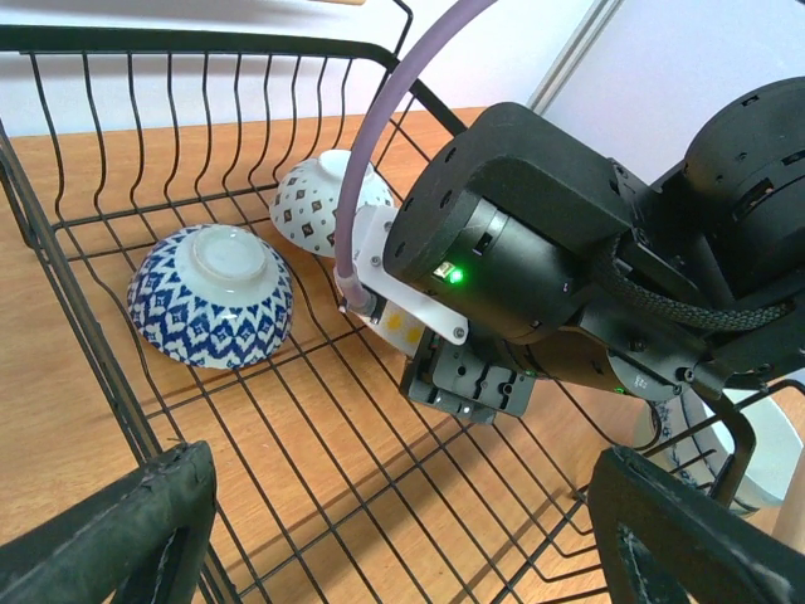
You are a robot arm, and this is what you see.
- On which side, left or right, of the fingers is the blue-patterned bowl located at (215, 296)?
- left
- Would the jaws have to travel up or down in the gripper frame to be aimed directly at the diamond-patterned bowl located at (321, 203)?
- down
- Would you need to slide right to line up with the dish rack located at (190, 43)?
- no
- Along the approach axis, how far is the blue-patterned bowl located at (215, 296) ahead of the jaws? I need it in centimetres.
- 21.0 cm
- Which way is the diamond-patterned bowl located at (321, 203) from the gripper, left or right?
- left
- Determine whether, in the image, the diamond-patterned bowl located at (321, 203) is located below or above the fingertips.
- above
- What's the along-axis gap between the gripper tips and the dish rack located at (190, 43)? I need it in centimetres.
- 29.8 cm
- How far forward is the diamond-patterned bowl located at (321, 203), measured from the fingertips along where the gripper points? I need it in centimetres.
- 32.2 cm
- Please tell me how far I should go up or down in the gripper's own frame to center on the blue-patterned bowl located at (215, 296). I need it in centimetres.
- 6.4 cm down
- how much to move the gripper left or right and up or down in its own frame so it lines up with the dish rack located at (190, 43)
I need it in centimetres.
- 14.6 cm left, 8.3 cm up
